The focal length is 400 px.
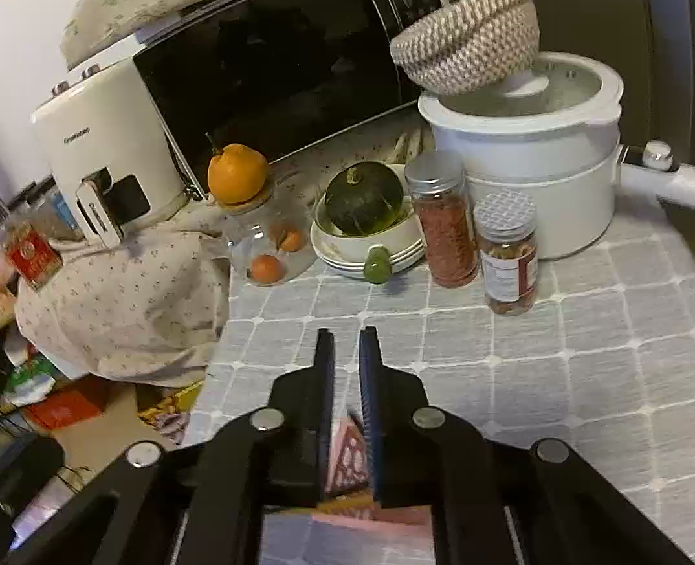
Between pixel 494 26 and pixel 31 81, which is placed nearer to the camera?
pixel 494 26

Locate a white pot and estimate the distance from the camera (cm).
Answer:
(534,153), 31.7 cm

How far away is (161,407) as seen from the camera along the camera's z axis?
0.708 m

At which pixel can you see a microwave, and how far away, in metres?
(275, 69), 0.484 metres

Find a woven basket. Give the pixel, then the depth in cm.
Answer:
[472, 37], 30.7 cm

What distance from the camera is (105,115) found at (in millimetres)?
505

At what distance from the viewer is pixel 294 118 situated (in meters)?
0.535

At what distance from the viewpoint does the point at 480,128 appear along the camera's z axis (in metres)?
0.324

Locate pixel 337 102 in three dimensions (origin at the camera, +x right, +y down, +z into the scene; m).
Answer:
(-0.014, -0.260, 0.536)

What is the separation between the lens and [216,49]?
44.3 centimetres

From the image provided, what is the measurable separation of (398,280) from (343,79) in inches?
11.62

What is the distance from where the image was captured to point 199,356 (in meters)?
0.721

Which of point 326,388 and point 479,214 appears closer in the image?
point 326,388

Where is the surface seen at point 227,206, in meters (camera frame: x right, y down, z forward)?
(-0.156, -0.096, 0.494)

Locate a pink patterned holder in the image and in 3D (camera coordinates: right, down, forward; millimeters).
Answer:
(349, 454), at (2, 115, 248)

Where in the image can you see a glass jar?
[262,237]

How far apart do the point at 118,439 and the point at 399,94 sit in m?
0.999

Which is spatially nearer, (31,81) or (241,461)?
(241,461)

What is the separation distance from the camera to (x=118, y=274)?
611 mm

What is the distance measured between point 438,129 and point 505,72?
9.2cm

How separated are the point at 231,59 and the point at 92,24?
0.201 meters

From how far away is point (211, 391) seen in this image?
1.473ft
